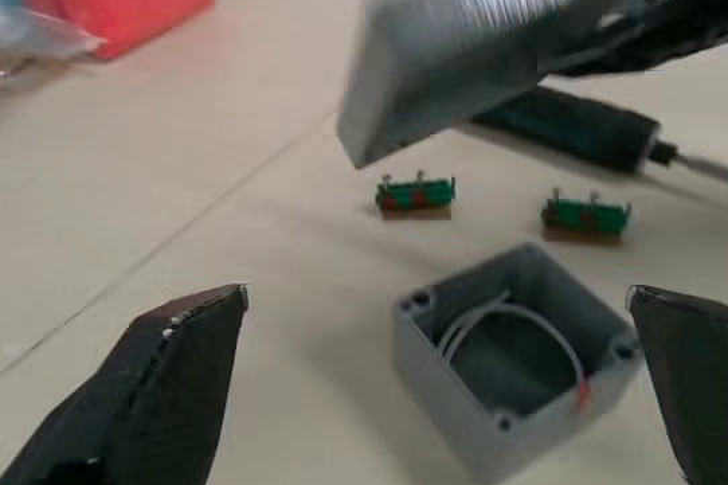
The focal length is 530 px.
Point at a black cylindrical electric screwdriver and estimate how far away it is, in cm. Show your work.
Pixel: (603, 135)
Endpoints: (610, 170), (630, 111)
Span in pixels = √((630 − 610)² + (170 − 111)²) = 62 px
Physical span ≈ 3.8 cm
Distance = focal length × physical span / span in pixels = 530 × 3.8 / 62 = 32.5 cm
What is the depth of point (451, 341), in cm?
23.3
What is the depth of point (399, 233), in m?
0.32
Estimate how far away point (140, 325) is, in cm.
7.4
